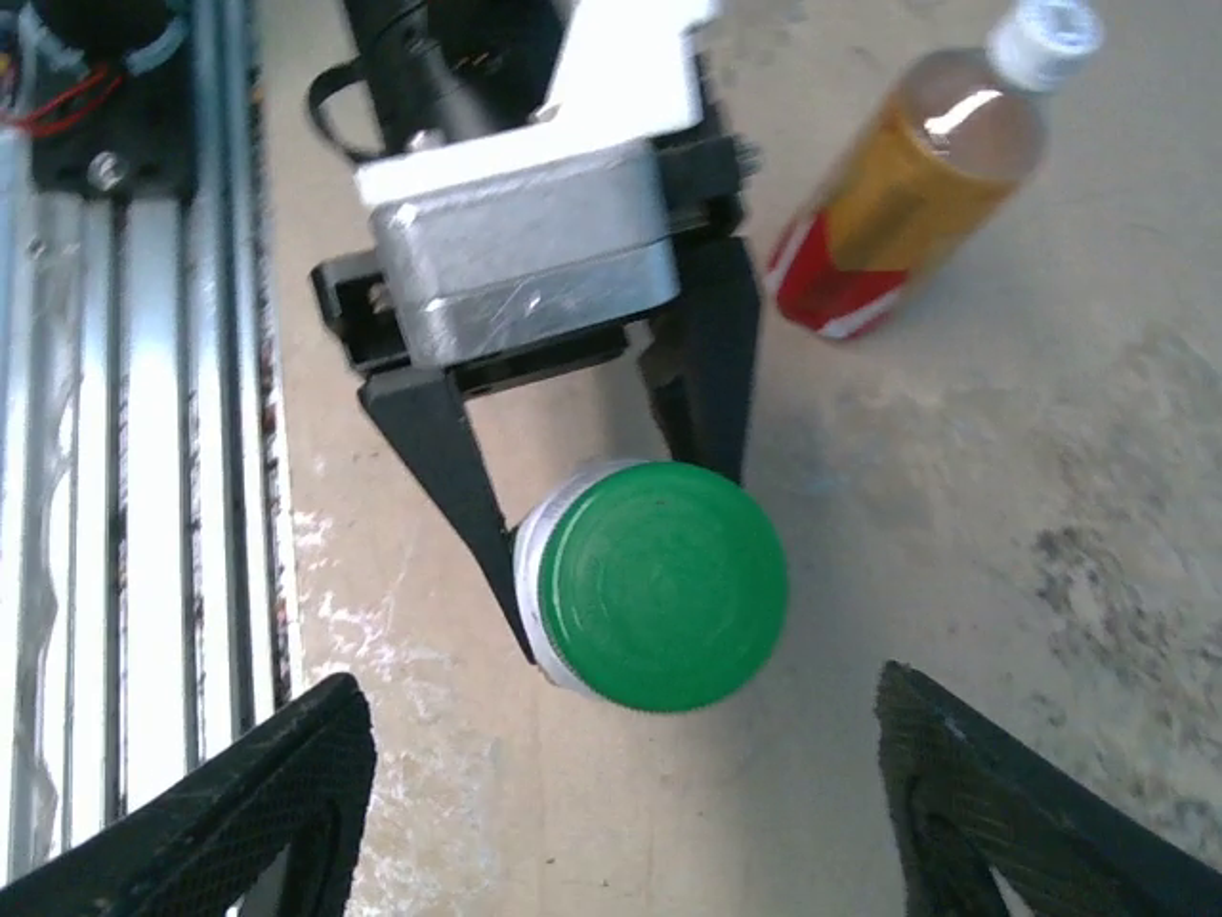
### Find the true width of the green cap. Measure in mm. A rough figure will do.
38

### Now find how far the green cap at (x=659, y=583) is from the rail at (x=153, y=383). Measure in mm. A rough figure will do.
321

